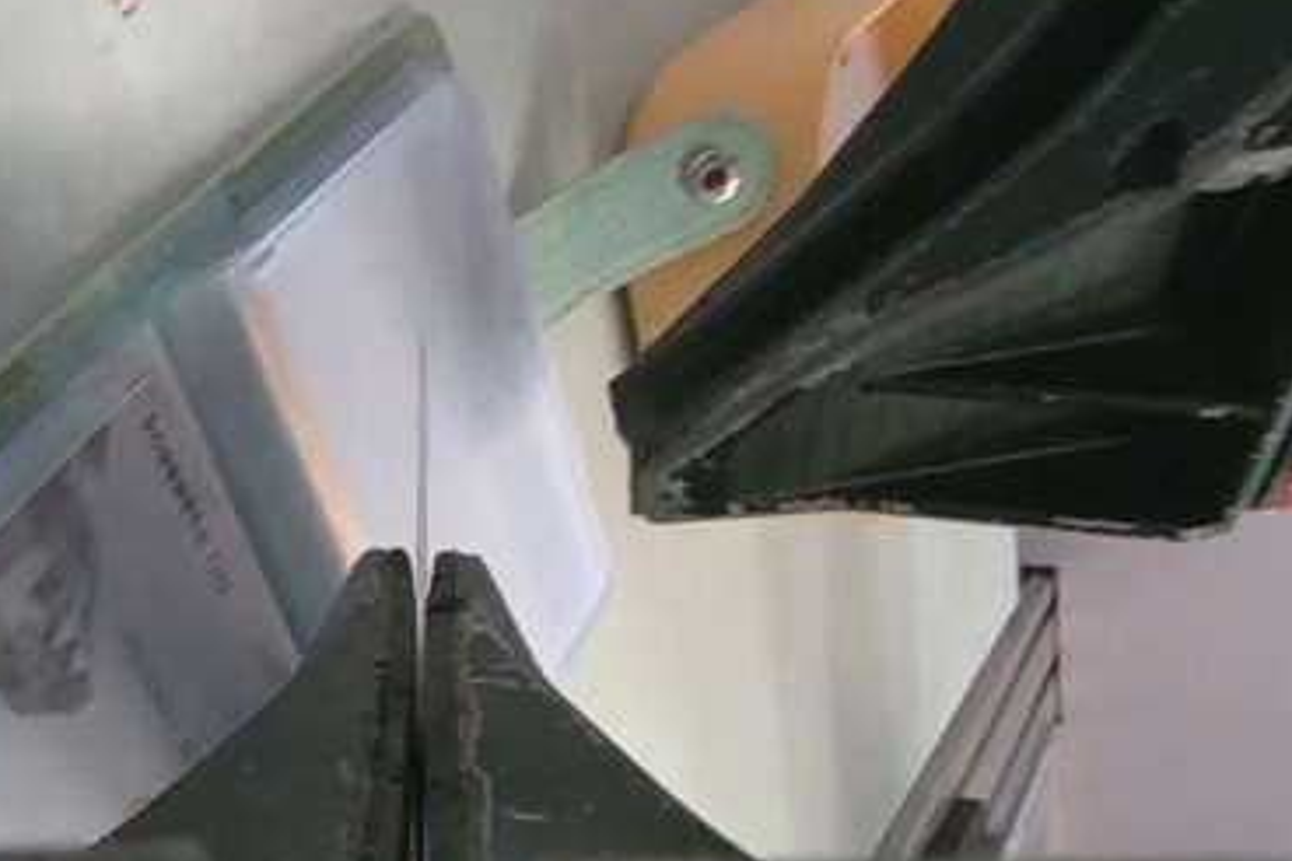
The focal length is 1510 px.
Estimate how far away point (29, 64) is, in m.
0.165
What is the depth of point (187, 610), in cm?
17.1
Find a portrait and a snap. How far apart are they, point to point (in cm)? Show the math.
Portrait: at (71, 617), depth ≈ 15.5 cm
Snap: at (646, 208), depth ≈ 26.5 cm
Offset across the image ≈ 9.4 cm
Depth offset = 26.5 - 15.5 = 11.0 cm
Total distance = √(offset across the image² + depth offset²) = √(9.4² + 11.0²) = 14.5 cm
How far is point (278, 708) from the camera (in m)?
0.101
